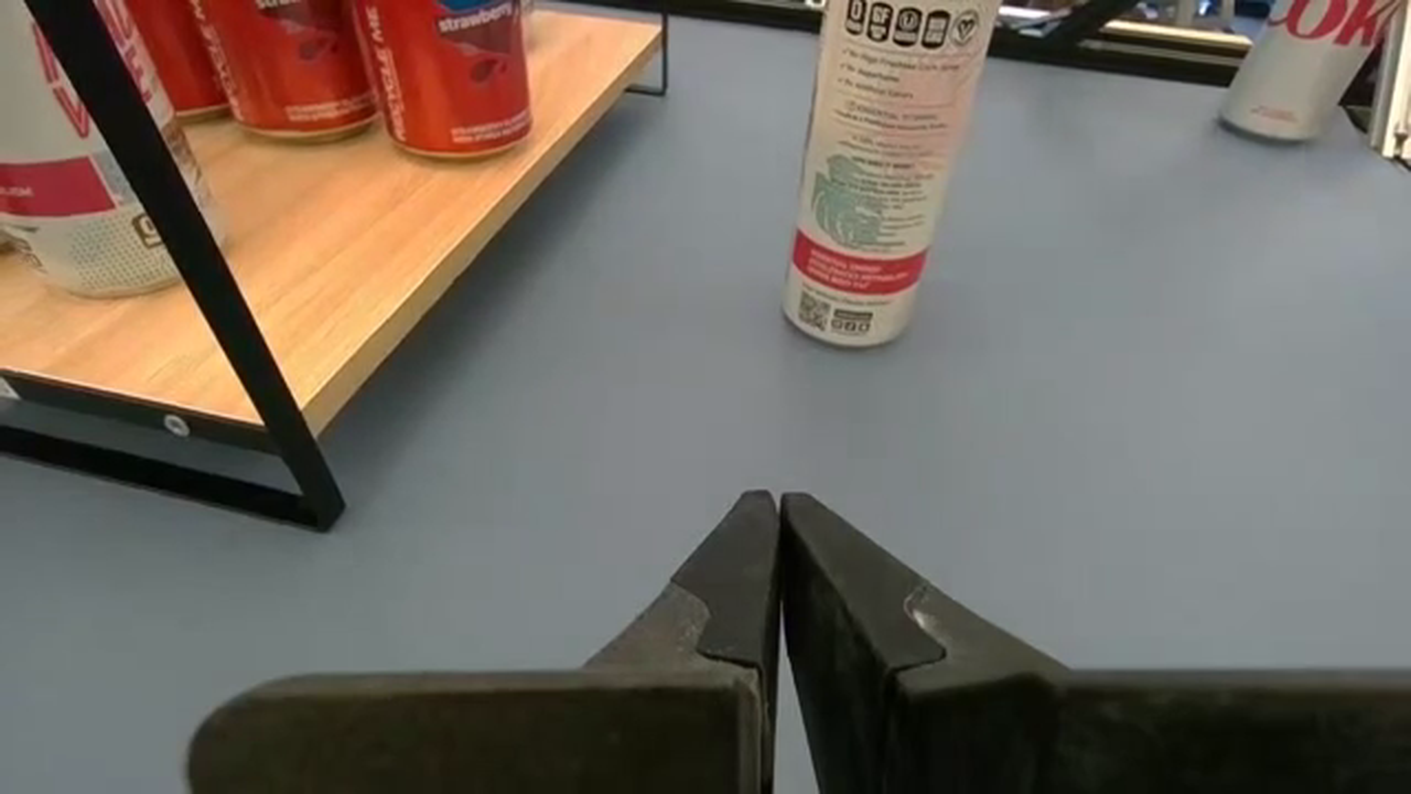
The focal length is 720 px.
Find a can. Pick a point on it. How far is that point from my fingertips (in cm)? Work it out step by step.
Where the fingertips would meet: at (778, 529), depth ~ 11.0 cm
Can: at (891, 179), depth ~ 25.4 cm
Forward = object depth - fingertip depth = 25.4 - 11.0 = 14.4 cm
Right of the fingertips ~ 5.4 cm
Down from the fingertips ~ -9.9 cm
Straight-line distance = sqrt(forward**2 + right**2 + down**2) = sqrt(14.4**2 + 5.4**2 + (-9.9)**2) = 18.3 cm
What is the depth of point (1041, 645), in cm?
21.4
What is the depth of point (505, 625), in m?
0.21
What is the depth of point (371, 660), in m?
0.20
